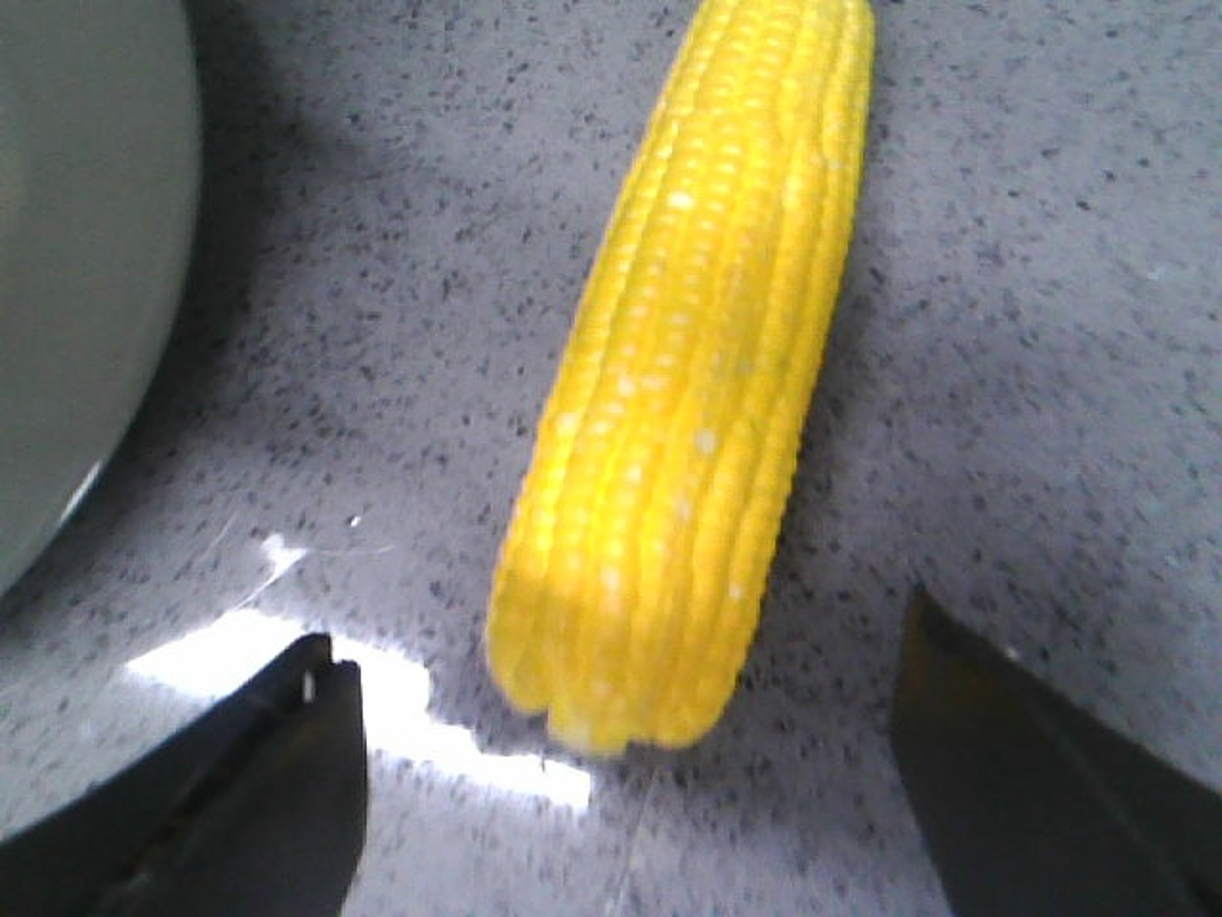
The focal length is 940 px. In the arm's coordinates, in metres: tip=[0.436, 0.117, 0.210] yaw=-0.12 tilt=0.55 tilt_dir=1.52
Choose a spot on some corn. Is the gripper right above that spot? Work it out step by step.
Corn: pixel (631, 581)
Spot straight below the gripper: (640, 672)
Gap right in the picture ≈ -0.002 m
Gap up in the picture ≈ 0.016 m
Picture right, in the arm's axes = (cos(yaw), sin(yaw)) = (cos(-0.12), sin(-0.12)) = (0.993, -0.120)
Picture up, in the arm's axes = (-sin(yaw), cos(yaw)) = (0.120, 0.993)
Move = gap right × picture right + gap up × picture up = -0.002 × (0.993, -0.120) + 0.016 × (0.120, 0.993) = (0.000, 0.016) m
Target = tip + move = (0.436, 0.117) + (0.000, 0.016) = (0.436, 0.133) m
Length of the move = √(0.000² + 0.016²) = 0.016 m
Lined up (within 0.02 m)? 0.016 < 0.02, so yes
